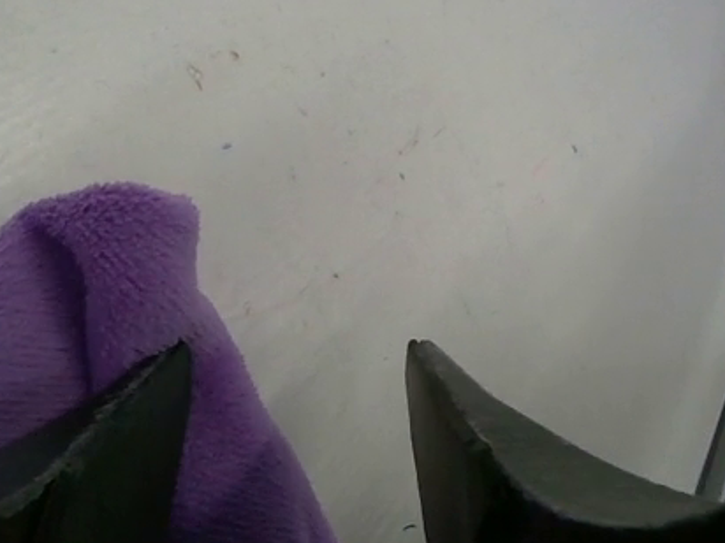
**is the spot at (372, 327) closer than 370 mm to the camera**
yes

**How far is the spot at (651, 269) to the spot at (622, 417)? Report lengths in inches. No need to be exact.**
Approximately 3 in.

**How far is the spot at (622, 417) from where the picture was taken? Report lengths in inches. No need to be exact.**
Roughly 11 in from the viewpoint.

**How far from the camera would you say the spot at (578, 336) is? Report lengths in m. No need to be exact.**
I'd estimate 0.28 m.

